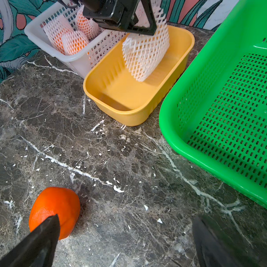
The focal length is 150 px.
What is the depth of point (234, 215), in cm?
22.5
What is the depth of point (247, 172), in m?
0.242
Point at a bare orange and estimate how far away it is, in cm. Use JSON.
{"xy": [55, 208], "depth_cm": 22.0}
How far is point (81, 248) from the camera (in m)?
0.249
